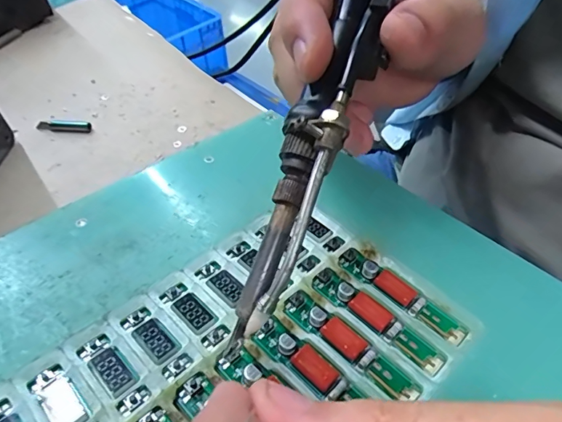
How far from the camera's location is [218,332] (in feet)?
0.527

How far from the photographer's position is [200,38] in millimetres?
1203

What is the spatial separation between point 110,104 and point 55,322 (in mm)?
202

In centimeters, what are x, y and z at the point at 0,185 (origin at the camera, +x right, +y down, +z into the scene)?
(-17.2, -1.6, 26.4)

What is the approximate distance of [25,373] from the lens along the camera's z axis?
14.2 cm

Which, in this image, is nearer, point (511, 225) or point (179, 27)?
point (511, 225)

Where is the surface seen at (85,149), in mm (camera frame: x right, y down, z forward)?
(-128, -40, 281)

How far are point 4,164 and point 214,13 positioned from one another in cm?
110.6

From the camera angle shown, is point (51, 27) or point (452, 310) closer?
point (452, 310)

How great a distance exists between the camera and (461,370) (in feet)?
0.497

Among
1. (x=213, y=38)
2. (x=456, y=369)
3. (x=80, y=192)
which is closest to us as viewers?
(x=456, y=369)

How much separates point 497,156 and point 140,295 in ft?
0.684

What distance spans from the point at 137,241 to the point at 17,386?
67mm

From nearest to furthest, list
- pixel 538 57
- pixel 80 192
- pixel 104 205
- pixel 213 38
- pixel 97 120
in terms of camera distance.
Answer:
pixel 104 205, pixel 538 57, pixel 80 192, pixel 97 120, pixel 213 38

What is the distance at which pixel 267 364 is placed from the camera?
0.150m

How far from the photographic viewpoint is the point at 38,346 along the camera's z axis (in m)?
0.148

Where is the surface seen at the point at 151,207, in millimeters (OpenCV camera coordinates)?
(-60, -2, 201)

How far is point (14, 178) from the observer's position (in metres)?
0.270

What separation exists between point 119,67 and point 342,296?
0.303 metres

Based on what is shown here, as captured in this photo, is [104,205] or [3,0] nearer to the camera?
[104,205]

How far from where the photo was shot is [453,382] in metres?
0.148

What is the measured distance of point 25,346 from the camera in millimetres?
148

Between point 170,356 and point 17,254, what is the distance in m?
0.080
